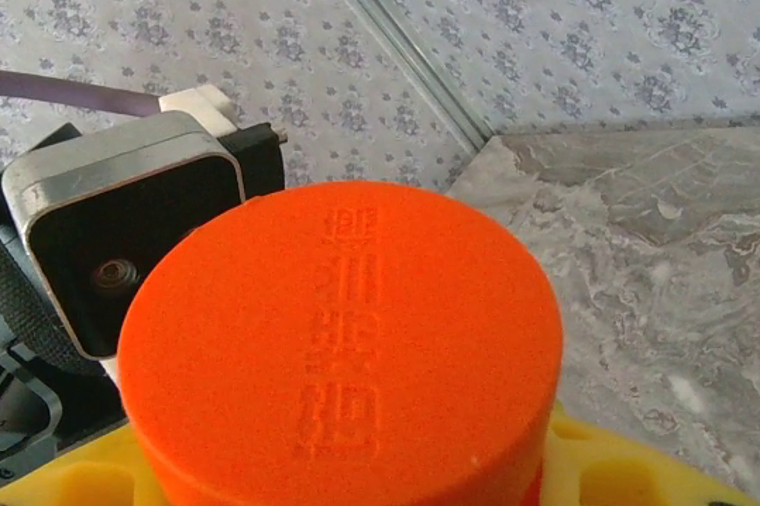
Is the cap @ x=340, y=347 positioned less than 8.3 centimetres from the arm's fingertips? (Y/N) Y.
